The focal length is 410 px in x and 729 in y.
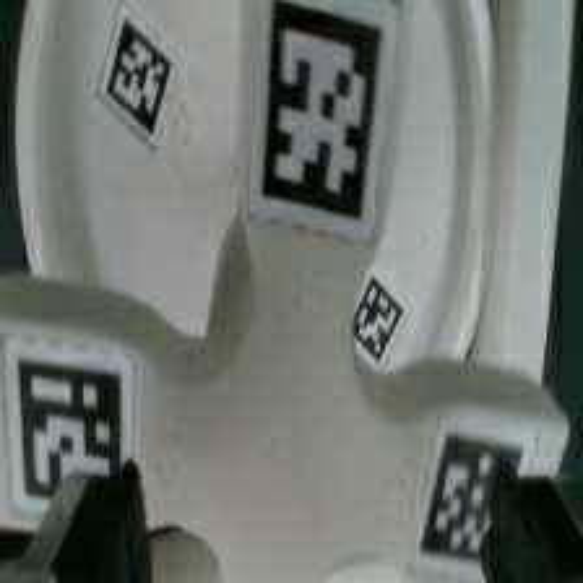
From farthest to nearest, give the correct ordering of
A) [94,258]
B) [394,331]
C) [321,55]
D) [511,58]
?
[394,331]
[94,258]
[511,58]
[321,55]

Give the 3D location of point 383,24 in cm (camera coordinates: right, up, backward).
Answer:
(1.5, 2.6, -7.2)

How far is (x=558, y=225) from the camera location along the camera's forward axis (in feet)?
0.677

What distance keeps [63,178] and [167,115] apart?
1.82 inches

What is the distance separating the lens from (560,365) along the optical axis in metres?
0.226

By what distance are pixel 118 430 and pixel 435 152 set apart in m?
0.153

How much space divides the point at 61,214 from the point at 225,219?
6.9cm

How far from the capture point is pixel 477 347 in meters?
0.208

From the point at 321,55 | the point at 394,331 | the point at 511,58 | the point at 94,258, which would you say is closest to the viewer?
the point at 321,55

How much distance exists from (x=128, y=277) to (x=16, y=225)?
1.92 inches

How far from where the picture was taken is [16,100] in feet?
0.516

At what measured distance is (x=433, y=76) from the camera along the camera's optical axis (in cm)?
18.0

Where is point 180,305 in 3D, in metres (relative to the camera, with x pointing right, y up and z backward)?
(-0.055, -0.005, -0.196)

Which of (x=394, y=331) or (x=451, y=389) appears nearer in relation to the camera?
(x=451, y=389)

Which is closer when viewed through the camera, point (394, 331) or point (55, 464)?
point (55, 464)

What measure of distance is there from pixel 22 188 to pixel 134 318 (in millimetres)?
111

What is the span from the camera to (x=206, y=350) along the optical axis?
8.7cm

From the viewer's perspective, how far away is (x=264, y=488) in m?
0.091

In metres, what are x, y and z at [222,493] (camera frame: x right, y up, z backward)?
(-0.016, -0.025, -0.090)

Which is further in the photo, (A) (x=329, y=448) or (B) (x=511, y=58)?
(B) (x=511, y=58)

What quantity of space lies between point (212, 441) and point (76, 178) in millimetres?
126

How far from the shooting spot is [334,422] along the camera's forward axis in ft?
0.290

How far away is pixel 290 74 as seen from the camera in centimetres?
7.3
